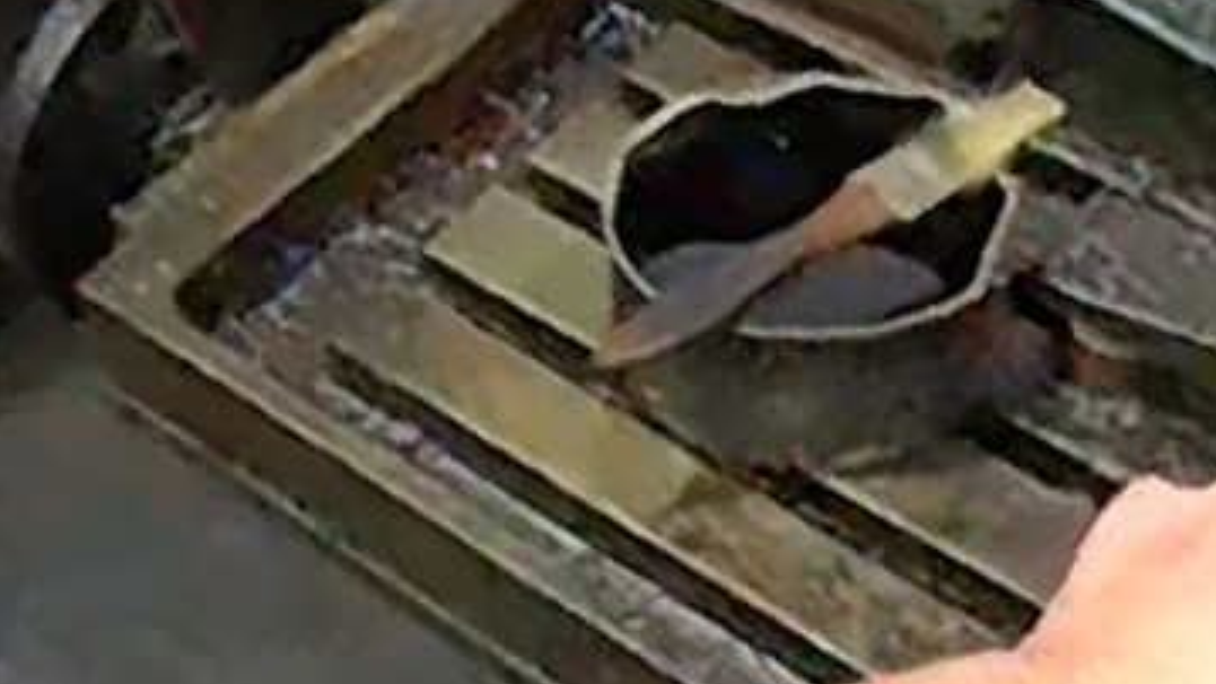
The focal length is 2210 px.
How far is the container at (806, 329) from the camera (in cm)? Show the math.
Edge pixels: (601, 216), (1017, 216)
Real span across the line of sight ≈ 11.7 cm
Span in pixels = 1017 - 601 = 416 px
Distance from the camera = focal length * real span / span in pixels = 2210 * 11.7 / 416 = 62.2 cm
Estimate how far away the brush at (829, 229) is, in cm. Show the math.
Edge pixels: (591, 362), (1054, 97)
Real span across the line of sight ≈ 14.3 cm
Span in pixels = sqrt((1054 - 591)^2 + (362 - 97)^2) = 533 px
Distance from the camera = focal length * real span / span in pixels = 2210 * 14.3 / 533 = 59.3 cm
